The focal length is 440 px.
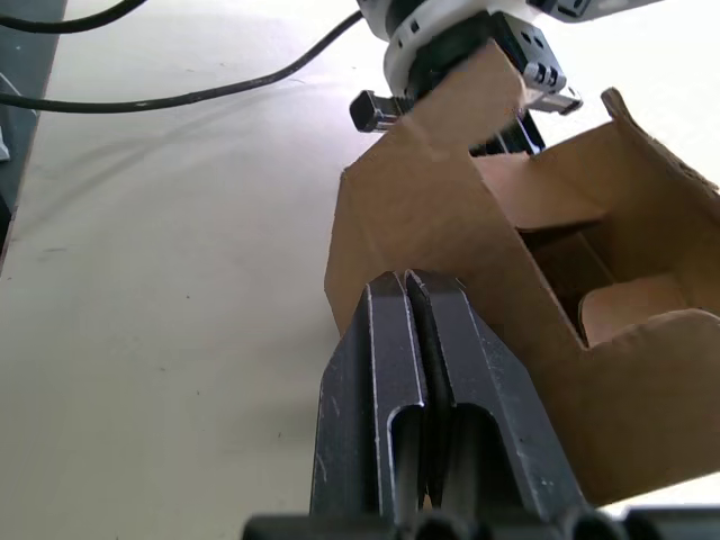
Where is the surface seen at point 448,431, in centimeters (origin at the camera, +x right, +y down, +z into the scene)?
(1.3, 2.3, 6.3)

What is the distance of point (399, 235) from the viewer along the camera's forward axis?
4.35 inches

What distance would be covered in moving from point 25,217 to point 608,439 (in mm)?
222

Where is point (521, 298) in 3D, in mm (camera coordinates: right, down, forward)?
(31, 6, 86)

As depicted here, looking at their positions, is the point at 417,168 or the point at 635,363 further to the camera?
the point at 417,168

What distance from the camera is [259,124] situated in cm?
23.2

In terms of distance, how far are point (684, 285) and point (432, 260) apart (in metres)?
0.063

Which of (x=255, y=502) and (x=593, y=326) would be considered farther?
(x=255, y=502)

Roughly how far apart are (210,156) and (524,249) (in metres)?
0.175

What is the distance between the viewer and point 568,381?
3.12 inches

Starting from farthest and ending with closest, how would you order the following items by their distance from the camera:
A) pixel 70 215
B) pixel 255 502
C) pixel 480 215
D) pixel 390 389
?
1. pixel 70 215
2. pixel 255 502
3. pixel 480 215
4. pixel 390 389

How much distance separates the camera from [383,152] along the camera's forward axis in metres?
0.115

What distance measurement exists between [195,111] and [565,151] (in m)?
0.184

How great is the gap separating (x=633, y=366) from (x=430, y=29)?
0.147 metres

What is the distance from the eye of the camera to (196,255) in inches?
7.37

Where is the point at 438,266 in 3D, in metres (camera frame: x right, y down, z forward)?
(0.018, -0.001, 0.103)

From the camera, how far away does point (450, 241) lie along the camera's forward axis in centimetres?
10.0

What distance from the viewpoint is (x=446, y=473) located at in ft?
0.216

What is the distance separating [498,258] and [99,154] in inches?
7.86

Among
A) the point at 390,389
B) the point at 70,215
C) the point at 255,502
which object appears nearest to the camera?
the point at 390,389

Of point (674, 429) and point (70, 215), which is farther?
point (70, 215)

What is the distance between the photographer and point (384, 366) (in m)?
0.066

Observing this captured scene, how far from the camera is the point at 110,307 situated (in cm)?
17.0
